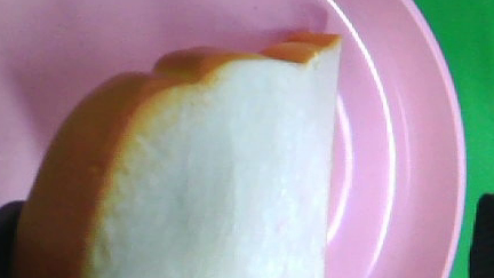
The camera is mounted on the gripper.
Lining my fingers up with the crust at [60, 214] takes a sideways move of 0.033 m left.
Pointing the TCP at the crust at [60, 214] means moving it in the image up.
